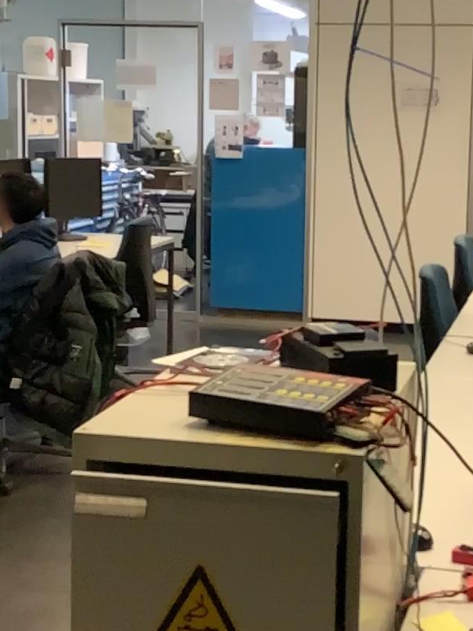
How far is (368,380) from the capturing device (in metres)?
1.98

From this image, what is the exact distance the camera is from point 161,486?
1.69 meters

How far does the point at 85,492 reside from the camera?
1.73m

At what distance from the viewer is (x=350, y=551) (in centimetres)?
172
